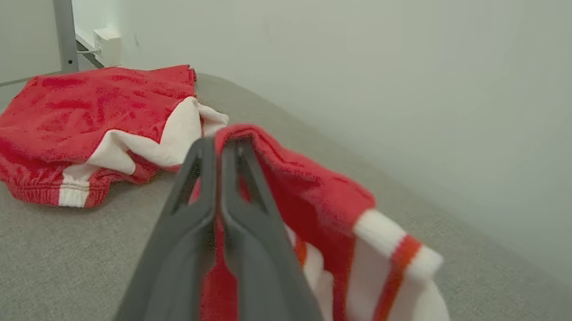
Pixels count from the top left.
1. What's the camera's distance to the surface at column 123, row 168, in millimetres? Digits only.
307
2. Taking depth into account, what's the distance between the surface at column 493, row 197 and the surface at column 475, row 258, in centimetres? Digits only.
21.8
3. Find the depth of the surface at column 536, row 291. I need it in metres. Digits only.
0.290
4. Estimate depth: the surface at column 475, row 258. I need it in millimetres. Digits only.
309
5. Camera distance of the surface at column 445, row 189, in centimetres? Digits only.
53.7
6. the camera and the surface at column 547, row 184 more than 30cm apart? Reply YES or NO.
YES
